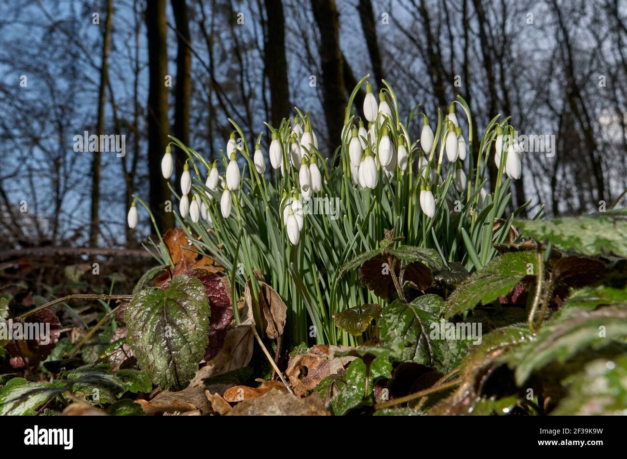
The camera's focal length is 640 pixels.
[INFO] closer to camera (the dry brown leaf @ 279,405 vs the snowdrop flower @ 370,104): dry brown leaf
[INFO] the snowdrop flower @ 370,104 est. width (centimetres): 0.8
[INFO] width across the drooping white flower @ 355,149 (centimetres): 0.8
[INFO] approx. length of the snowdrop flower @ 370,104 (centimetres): 2.6
